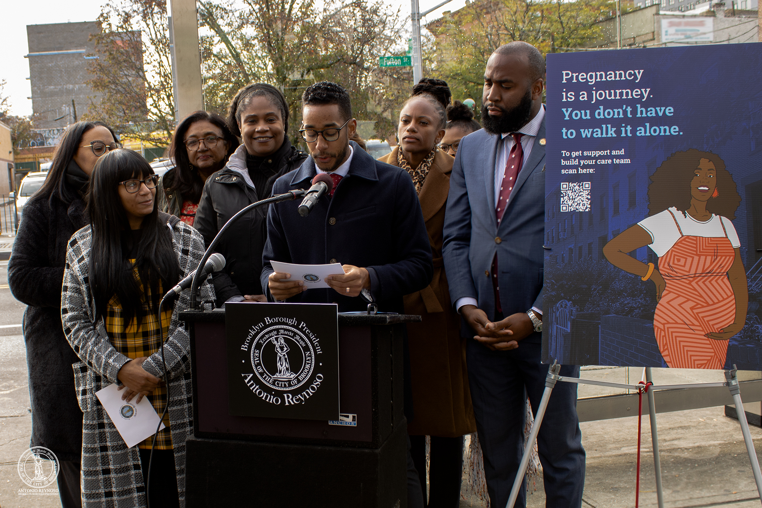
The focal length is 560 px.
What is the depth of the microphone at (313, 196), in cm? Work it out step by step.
Edges: (330, 175), (298, 211)
Physical size across the line of sight ≈ 15.1 cm
Size in the image = √((330 - 298)² + (211 - 175)²) = 48 px
Depth = focal length · physical size / size in the image = 560 · 15.1 / 48 = 176.2 cm
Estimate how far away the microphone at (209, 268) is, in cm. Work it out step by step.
Edges: (167, 299), (220, 254)
Physical size across the line of sight ≈ 22.9 cm
Size in the image = √((220 - 167)² + (299 - 254)²) = 70 px
Depth = focal length · physical size / size in the image = 560 · 22.9 / 70 = 183.2 cm
